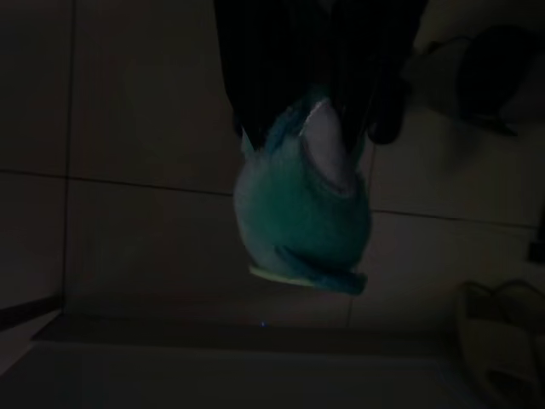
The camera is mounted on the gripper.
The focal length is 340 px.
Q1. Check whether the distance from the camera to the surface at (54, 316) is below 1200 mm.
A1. Yes.

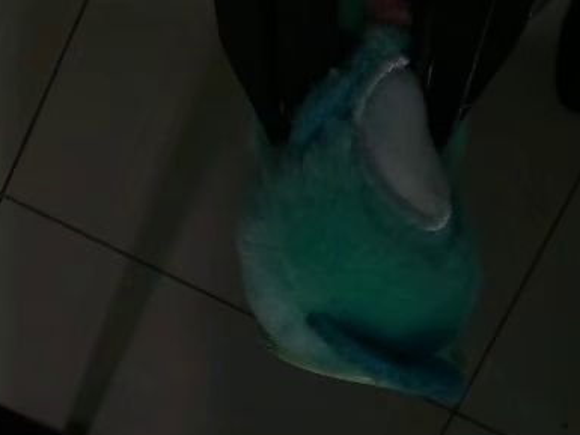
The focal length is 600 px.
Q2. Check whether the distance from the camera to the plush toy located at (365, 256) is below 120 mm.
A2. Yes.

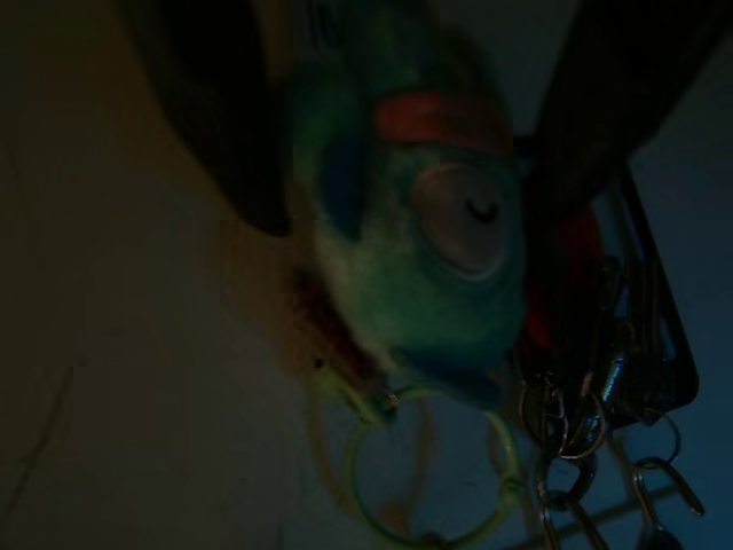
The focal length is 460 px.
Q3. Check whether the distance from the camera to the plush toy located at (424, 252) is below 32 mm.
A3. No.

